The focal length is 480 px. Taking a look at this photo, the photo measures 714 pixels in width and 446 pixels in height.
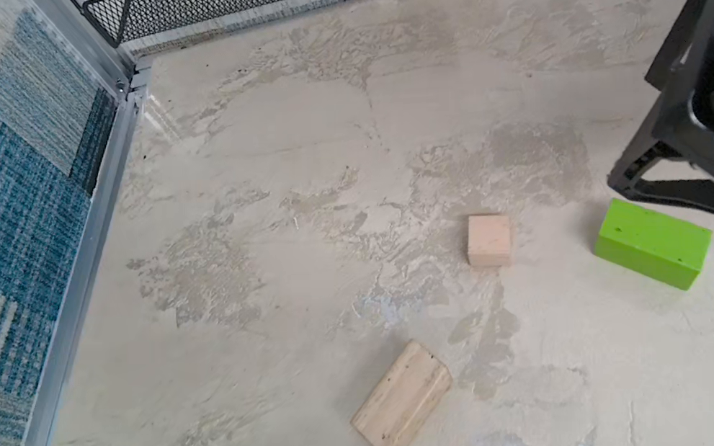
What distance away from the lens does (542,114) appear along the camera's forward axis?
396 millimetres

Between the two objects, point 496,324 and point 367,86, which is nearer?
point 496,324

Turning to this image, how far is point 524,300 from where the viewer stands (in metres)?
0.325

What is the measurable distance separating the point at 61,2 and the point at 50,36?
0.121ft

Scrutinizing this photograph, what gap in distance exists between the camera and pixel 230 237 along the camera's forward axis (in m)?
0.426

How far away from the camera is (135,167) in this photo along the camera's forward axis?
50.4 centimetres

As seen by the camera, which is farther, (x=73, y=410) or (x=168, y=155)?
(x=168, y=155)

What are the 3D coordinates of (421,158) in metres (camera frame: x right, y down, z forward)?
(0.056, -0.053, 0.410)

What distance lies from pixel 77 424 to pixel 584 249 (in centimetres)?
38.6

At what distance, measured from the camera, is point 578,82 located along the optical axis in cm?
40.0

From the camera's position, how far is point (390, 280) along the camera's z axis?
36.1cm

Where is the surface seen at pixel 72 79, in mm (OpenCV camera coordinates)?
(-323, -155, 584)

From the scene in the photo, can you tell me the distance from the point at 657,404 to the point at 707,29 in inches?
8.57

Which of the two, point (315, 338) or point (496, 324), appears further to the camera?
point (315, 338)

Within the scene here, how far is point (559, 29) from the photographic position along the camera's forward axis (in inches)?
17.18

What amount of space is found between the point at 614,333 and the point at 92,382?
0.379m

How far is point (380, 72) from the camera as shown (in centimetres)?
47.6

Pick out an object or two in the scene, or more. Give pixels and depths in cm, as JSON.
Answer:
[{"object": "short tan plank", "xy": [401, 401], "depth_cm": 28.8}]
